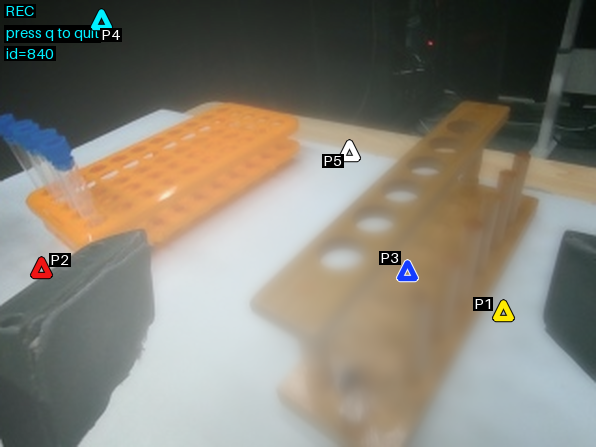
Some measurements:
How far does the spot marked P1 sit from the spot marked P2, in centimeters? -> 37.0 cm.
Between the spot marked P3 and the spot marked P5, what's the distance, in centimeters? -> 26.2 cm.
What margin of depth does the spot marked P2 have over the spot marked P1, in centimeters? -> 10.8 cm.
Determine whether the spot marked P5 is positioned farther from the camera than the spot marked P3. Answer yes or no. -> Yes.
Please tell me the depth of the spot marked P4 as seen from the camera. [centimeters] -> 112.6 cm.
